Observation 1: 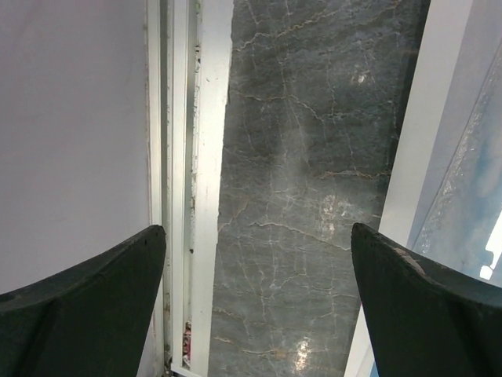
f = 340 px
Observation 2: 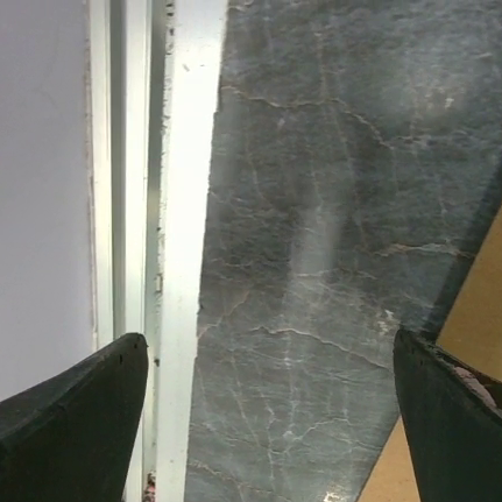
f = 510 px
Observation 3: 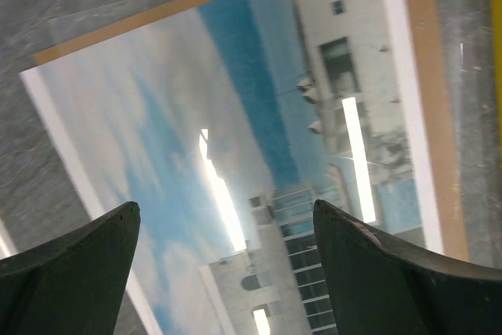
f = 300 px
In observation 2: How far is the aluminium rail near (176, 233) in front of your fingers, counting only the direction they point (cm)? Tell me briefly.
4.7cm more.

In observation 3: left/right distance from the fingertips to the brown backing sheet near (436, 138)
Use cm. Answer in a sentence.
I'd say 17.6cm to the right.

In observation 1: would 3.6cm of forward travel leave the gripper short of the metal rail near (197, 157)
yes

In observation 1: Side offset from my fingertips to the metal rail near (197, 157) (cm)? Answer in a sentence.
It's 3.8cm to the left.

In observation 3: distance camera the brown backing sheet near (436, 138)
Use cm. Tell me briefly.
Looks like 25.0cm.

